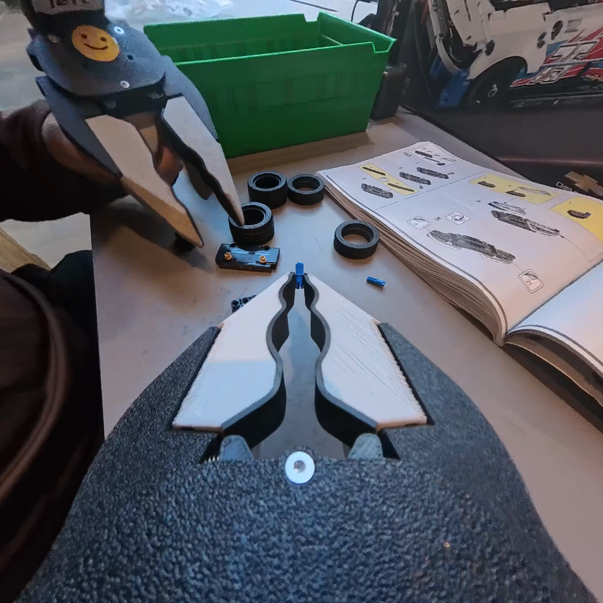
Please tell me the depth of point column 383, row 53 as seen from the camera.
32.0 centimeters.
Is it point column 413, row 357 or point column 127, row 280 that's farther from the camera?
Point column 127, row 280.
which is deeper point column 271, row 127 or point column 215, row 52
Point column 215, row 52.
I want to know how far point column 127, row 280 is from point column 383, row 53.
39.7 centimeters.
